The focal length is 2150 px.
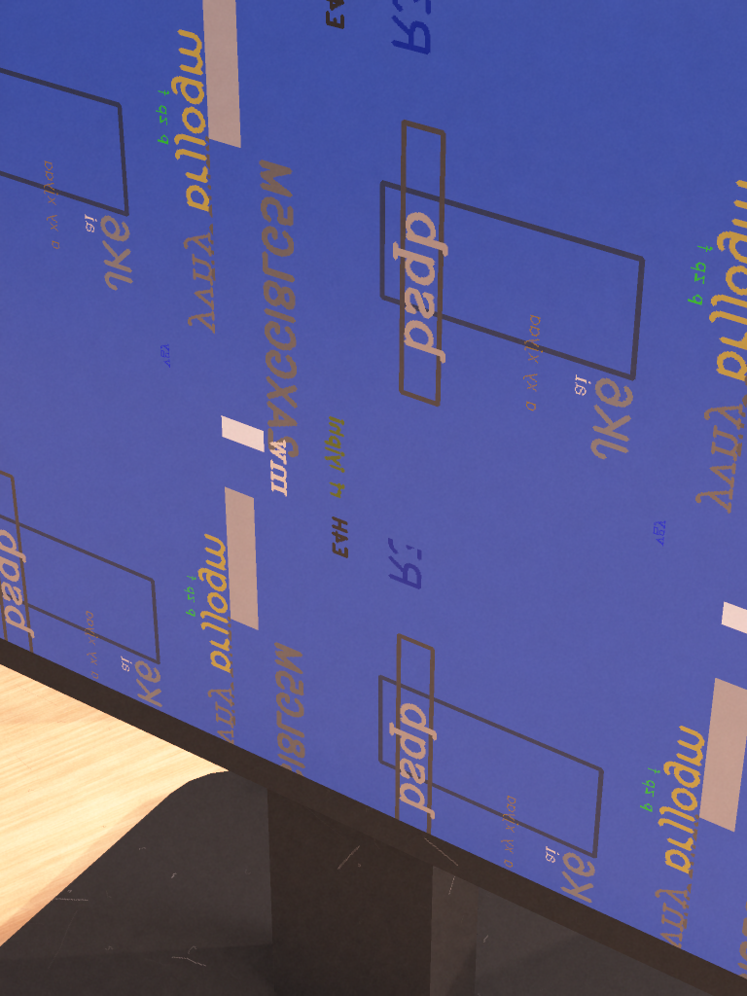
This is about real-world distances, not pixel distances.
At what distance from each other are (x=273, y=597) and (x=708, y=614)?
12.6cm

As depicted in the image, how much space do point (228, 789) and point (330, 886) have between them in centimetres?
12.2

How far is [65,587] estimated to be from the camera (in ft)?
1.948

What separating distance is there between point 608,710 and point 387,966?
0.148m

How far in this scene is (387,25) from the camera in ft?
1.445

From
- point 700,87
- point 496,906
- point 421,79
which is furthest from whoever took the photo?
point 496,906

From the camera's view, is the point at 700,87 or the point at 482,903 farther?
the point at 482,903

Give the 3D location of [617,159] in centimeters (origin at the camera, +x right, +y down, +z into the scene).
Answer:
(4.8, -6.7, 42.4)

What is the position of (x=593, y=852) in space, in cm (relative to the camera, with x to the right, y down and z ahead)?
(5.4, 8.6, 52.3)

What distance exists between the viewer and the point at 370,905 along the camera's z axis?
1.969 ft

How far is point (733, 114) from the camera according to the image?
405 millimetres

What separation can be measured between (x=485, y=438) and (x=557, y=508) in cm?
2.2

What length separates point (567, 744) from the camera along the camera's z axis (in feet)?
1.674

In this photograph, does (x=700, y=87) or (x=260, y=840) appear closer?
(x=700, y=87)

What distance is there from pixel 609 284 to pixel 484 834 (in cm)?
16.6

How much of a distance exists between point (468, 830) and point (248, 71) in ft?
0.657

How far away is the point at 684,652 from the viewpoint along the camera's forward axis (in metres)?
0.476

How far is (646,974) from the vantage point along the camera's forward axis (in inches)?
25.71

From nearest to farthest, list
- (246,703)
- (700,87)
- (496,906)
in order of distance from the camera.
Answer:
(700,87), (246,703), (496,906)

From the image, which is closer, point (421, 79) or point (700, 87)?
point (700, 87)

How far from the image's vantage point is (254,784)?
0.724 metres

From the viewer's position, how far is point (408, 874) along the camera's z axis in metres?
0.584

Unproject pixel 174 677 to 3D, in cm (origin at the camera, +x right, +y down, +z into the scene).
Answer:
(-5.4, 4.9, 58.5)
